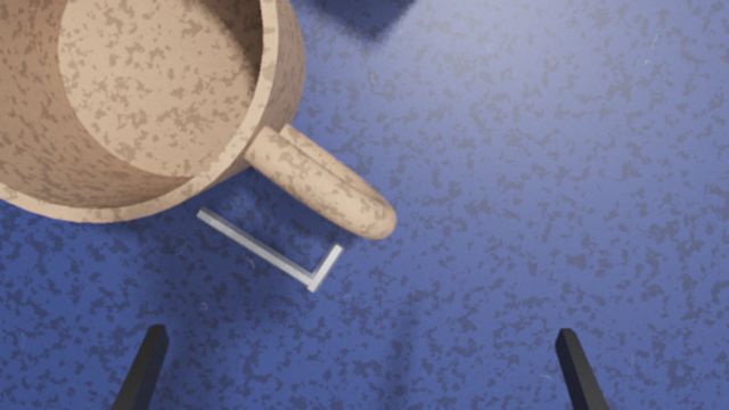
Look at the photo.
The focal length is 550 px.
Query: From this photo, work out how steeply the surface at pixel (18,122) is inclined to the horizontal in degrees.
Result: 90
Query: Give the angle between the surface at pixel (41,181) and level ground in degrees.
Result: 90
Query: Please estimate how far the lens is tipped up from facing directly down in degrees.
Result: 9
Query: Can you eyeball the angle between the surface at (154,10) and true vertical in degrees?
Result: 90
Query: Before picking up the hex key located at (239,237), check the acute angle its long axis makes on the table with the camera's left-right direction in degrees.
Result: 33
